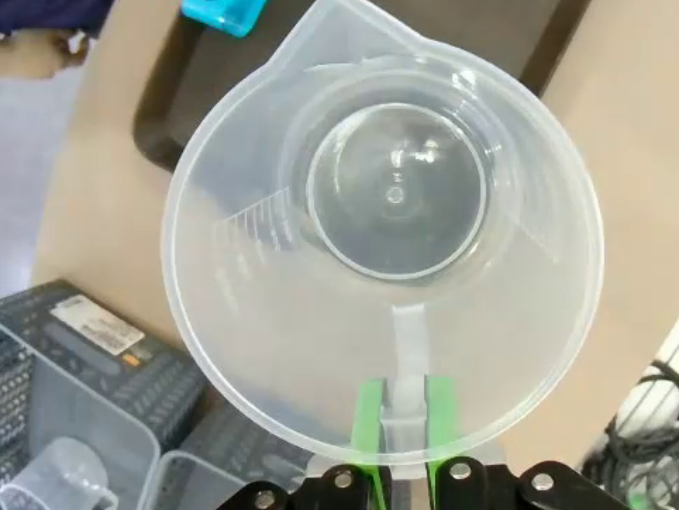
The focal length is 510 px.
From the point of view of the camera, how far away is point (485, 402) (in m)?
0.12

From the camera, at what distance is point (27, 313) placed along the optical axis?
1.316 ft

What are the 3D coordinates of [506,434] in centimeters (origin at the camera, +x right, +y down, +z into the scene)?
(15.7, 17.0, 44.6)

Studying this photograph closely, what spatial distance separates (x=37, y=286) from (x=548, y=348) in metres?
0.49

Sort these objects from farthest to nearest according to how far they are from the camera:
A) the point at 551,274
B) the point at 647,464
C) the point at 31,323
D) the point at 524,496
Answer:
the point at 647,464 → the point at 31,323 → the point at 551,274 → the point at 524,496

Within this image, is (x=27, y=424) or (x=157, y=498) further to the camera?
(x=27, y=424)

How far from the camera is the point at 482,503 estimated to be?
9.0 centimetres

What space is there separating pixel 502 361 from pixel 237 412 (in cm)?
35.5

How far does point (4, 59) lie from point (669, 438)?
3.114 ft

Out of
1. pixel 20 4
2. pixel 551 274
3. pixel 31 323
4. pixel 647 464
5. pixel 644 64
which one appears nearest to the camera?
pixel 551 274

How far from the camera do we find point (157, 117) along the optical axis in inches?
16.26

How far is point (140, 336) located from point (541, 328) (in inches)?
16.72

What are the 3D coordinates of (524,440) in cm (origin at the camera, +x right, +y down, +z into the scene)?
(17.6, 17.6, 44.4)

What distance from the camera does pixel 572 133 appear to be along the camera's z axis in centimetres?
37.5

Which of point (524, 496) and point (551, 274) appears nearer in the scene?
point (524, 496)

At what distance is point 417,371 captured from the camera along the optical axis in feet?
0.48

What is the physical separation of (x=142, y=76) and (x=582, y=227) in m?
0.42

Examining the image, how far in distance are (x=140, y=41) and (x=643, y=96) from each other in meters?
0.44

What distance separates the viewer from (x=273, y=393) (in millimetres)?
125

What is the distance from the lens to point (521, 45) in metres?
0.36

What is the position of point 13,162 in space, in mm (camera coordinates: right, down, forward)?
(-1126, -325, 1499)

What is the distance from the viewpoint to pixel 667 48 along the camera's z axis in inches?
13.46

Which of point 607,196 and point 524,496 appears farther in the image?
point 607,196
